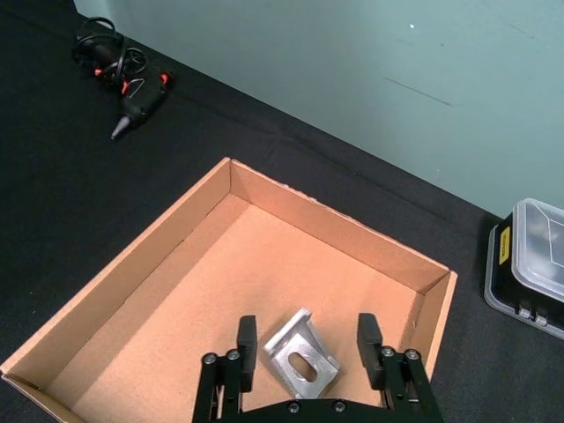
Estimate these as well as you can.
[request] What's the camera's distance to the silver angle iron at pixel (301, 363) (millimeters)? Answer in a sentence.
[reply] From the lens, the silver angle iron at pixel (301, 363) is about 229mm away.
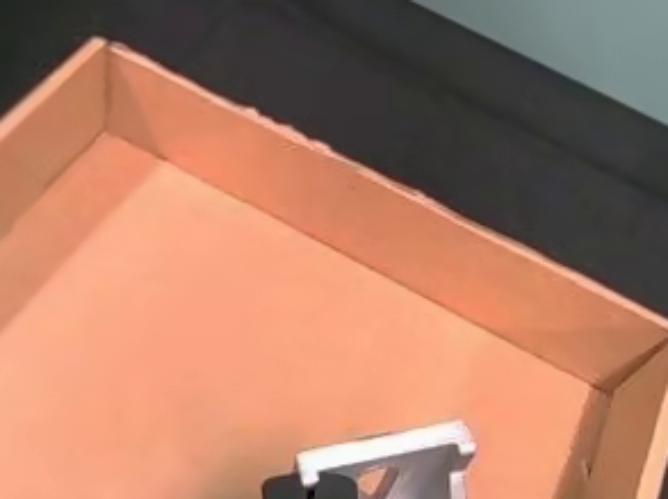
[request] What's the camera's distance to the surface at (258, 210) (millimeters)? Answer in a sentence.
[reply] From the lens, the surface at (258, 210) is about 302mm away.
